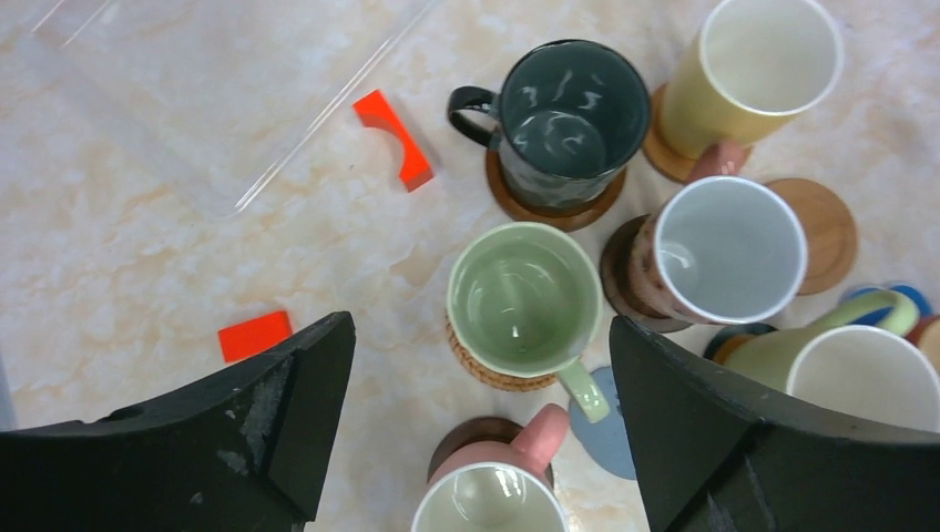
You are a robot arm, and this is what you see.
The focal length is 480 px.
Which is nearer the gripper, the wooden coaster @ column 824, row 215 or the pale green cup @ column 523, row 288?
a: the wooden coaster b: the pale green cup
b
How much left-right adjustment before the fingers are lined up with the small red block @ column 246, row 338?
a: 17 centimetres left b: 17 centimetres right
a
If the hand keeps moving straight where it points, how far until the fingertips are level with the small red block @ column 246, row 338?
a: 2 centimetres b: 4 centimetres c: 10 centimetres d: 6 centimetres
c
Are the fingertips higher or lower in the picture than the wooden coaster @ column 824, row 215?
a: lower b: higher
a
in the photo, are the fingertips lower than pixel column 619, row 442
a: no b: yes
a
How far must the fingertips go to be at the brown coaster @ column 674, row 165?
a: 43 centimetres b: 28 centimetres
b
